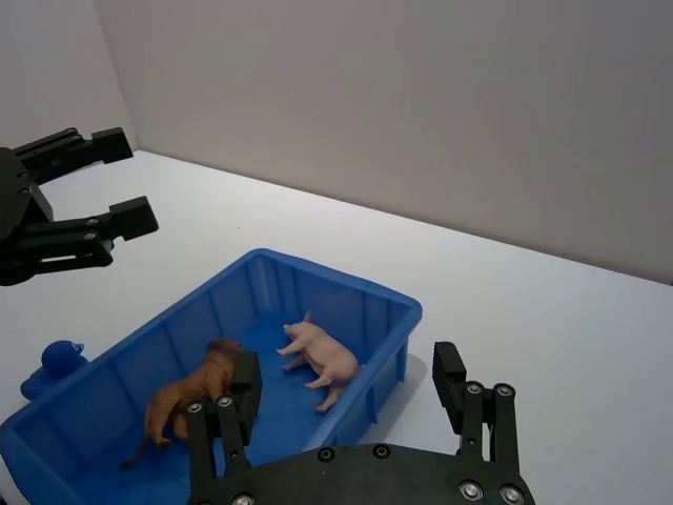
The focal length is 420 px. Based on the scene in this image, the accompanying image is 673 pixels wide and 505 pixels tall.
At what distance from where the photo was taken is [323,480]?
0.103m

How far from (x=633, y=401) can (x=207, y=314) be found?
0.352 m

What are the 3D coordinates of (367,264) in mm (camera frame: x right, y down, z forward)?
(39, 14, 496)

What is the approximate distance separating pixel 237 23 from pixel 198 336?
0.464 metres

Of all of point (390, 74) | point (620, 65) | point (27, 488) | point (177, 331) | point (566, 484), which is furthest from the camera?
point (390, 74)

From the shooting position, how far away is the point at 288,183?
2.261ft

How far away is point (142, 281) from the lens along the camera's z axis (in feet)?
1.638

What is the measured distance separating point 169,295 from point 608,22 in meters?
0.510

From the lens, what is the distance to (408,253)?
51.0 centimetres

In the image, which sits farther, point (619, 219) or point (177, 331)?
point (619, 219)

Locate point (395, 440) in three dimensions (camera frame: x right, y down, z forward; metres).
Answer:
(0.046, 0.139, 0.307)

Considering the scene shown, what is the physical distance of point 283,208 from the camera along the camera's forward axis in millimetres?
624

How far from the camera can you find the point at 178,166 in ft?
2.603

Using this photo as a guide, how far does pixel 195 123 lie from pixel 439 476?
76.9 cm

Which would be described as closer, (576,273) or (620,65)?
(620,65)

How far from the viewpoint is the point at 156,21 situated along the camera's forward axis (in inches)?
26.85

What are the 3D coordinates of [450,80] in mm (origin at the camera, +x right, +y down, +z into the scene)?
(130, -193, 461)

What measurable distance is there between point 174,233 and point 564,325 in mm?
500

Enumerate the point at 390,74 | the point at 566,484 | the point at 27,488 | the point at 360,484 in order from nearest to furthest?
the point at 360,484 → the point at 27,488 → the point at 566,484 → the point at 390,74

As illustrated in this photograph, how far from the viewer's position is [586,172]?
42.7 centimetres

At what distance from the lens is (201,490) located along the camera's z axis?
0.103 m

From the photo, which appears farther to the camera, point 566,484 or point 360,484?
point 566,484

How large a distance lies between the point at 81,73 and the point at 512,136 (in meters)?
0.766
